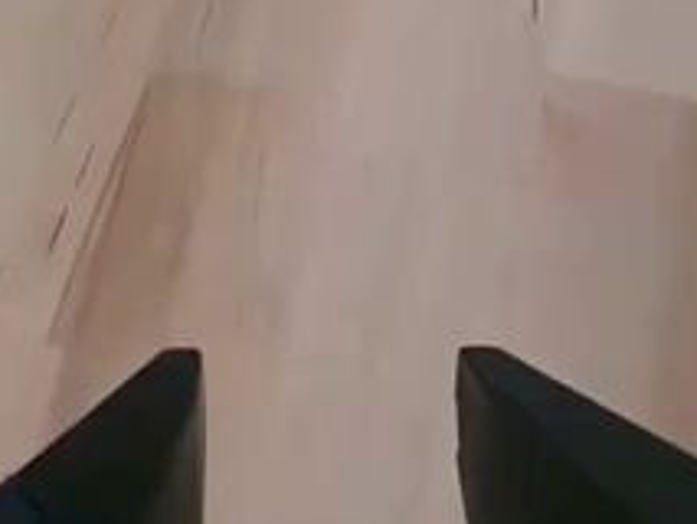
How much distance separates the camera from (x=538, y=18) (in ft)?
0.865

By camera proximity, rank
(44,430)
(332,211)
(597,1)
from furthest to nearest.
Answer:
1. (597,1)
2. (332,211)
3. (44,430)

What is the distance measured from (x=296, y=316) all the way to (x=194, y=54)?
0.233 feet

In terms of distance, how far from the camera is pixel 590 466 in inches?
3.14

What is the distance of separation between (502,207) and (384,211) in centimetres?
2.7

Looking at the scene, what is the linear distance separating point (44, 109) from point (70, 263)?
0.133ft

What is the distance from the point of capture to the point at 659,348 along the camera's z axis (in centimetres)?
23.6

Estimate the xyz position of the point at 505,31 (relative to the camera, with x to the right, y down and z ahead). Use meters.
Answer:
(0.038, -0.056, 0.262)

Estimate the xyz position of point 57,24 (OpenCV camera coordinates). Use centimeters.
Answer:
(-7.3, -5.9, 25.6)

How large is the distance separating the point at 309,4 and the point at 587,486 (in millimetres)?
203

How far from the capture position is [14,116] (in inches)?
9.71

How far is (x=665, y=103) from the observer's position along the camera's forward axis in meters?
0.257

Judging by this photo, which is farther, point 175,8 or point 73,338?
point 175,8

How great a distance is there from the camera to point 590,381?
9.15 inches

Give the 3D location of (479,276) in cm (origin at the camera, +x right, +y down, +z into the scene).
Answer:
(2.8, 0.3, 23.9)

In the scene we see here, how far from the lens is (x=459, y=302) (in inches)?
9.33

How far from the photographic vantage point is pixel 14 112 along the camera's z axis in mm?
247

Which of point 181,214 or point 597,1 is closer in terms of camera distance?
point 181,214

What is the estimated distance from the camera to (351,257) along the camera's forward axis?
0.785ft

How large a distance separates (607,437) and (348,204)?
16.2 centimetres

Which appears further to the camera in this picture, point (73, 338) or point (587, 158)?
point (587, 158)

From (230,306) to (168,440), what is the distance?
0.498 ft

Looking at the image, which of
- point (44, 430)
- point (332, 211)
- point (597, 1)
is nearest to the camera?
point (44, 430)
